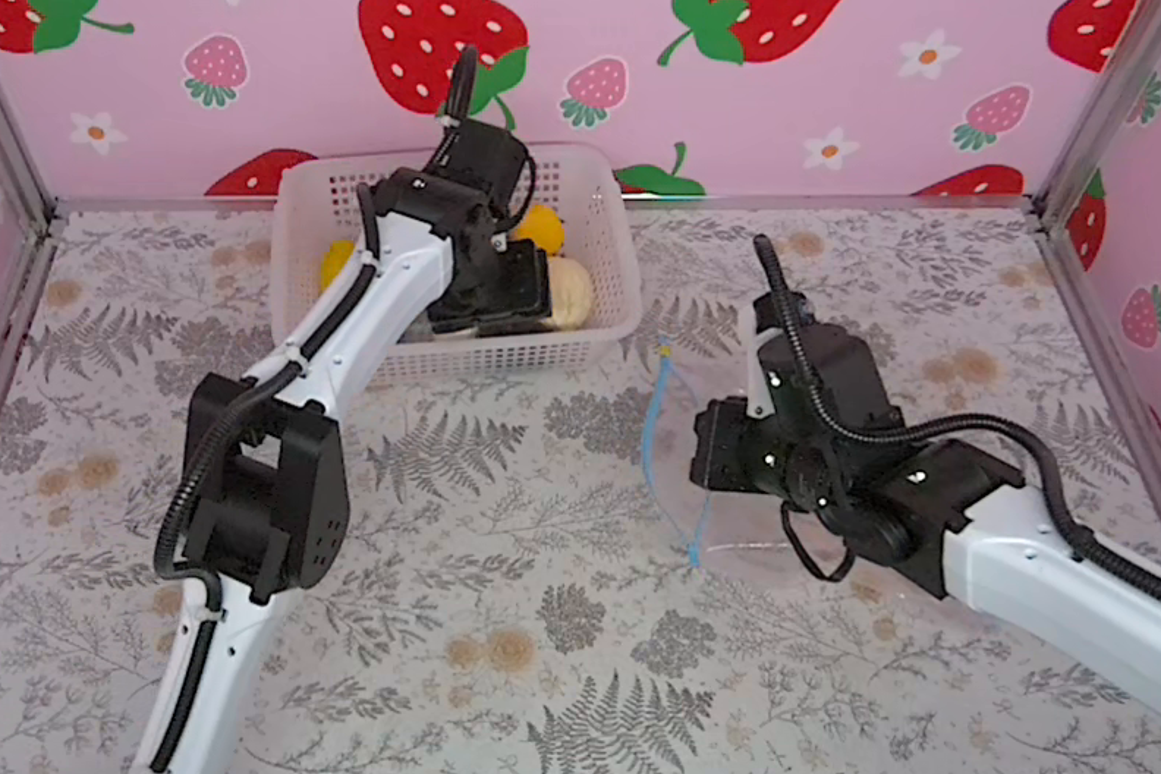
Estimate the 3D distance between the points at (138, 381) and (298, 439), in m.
0.520
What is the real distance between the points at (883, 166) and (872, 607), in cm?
54.5
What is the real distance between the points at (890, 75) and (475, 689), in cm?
76.9
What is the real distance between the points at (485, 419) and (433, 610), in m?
0.201
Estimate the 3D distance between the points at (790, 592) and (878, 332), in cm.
32.5
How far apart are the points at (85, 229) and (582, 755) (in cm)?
78.7
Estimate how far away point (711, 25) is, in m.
1.098
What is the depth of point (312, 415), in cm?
63.2
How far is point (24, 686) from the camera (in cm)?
89.1
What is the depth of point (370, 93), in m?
1.160
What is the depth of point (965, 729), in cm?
86.5
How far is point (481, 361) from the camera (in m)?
1.036
